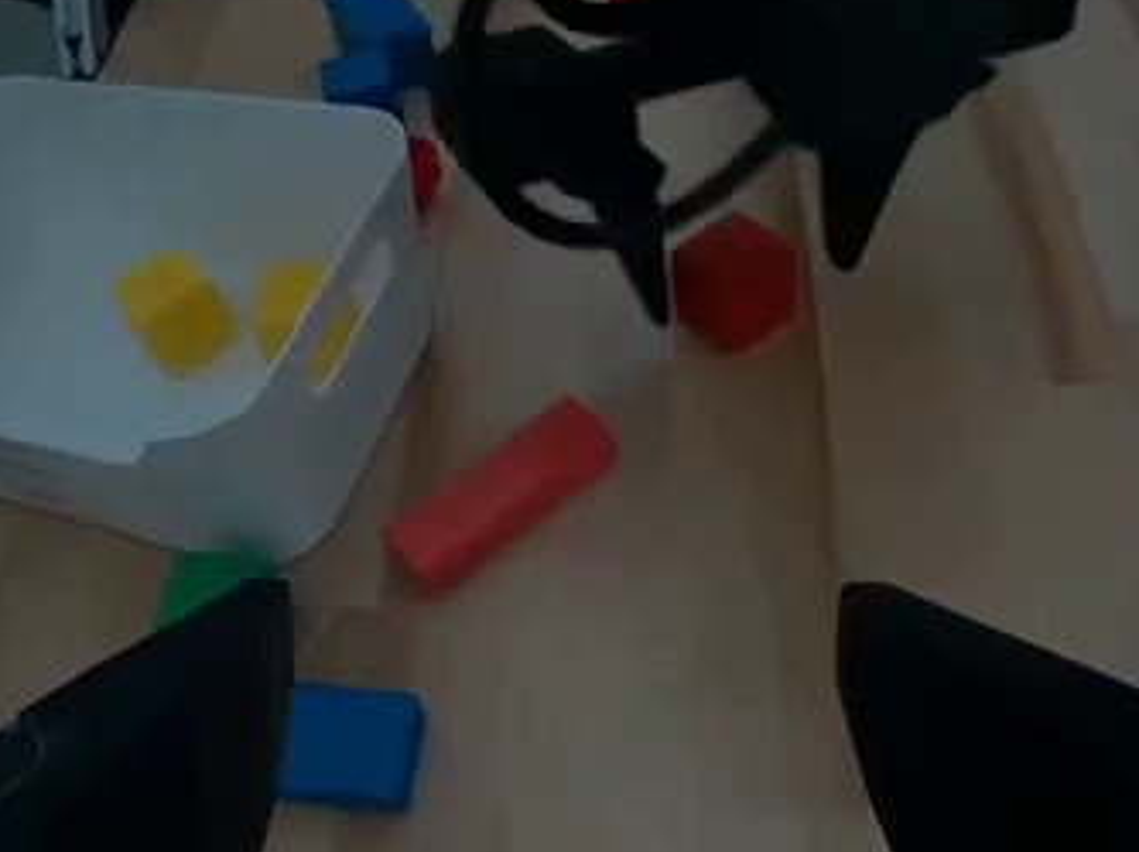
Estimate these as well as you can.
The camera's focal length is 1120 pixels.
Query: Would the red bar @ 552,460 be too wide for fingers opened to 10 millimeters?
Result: yep
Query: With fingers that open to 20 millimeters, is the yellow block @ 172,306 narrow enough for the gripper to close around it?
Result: nope
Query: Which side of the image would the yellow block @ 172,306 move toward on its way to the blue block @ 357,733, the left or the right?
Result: right
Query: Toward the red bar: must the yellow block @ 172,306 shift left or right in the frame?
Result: right
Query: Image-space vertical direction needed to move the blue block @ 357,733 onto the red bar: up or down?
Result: up
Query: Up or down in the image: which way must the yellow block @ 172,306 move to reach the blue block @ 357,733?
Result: down
